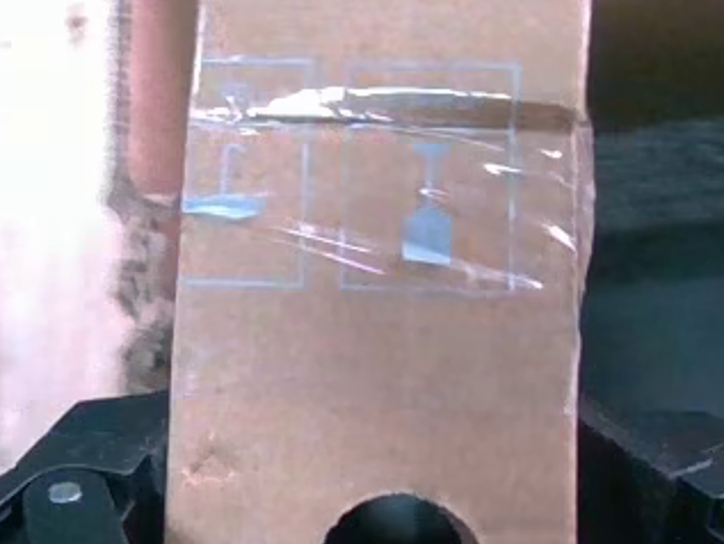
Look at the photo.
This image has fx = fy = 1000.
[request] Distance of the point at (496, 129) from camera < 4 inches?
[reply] nope
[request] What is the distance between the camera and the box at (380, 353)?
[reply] 5.1 inches
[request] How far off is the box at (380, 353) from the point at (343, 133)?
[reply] 1.2 inches
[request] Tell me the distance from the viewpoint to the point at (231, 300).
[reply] 5.2 inches
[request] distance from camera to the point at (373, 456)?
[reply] 5.0 inches
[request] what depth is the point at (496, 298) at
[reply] 5.2 inches
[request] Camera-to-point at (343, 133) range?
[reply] 5.3 inches
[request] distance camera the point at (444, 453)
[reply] 5.0 inches
